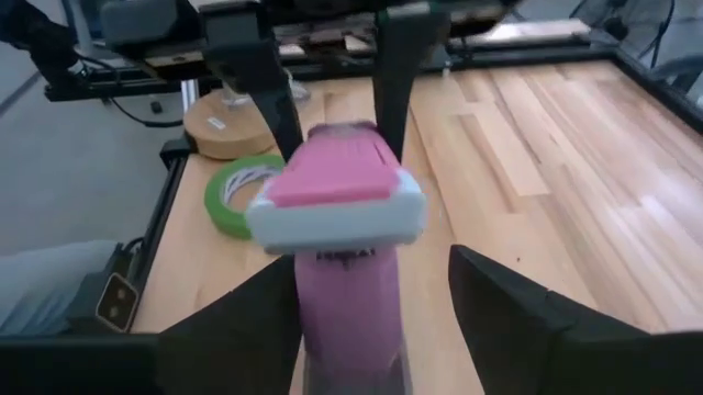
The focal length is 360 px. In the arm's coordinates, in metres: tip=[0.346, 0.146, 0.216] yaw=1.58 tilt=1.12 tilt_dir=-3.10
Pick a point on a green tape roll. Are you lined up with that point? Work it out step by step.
Green tape roll: pixel (249, 169)
Where the gripper would land if it went straight down: below the image
Gap right in the image ≈ -0.150 m
Gap up in the image ≈ 0.281 m
Image right, in the arm's axes = (cos(yaw), sin(yaw)) = (cos(1.58), sin(1.58)) = (-0.009, 1.000)
Image up, in the arm's axes = (-sin(yaw), cos(yaw)) = (-1.000, -0.009)
Move = gap right × image right + gap up × image up = -0.150 × (-0.009, 1.000) + 0.281 × (-1.000, -0.009) = (-0.280, -0.153) m
Target = tip + move = (0.346, 0.146) + (-0.280, -0.153) = (0.066, -0.007) m
Length of the move = √((-0.280)² + (-0.153)²) = 0.319 m
Lined up (within 0.02 m)? 0.319 ≥ 0.02, so no
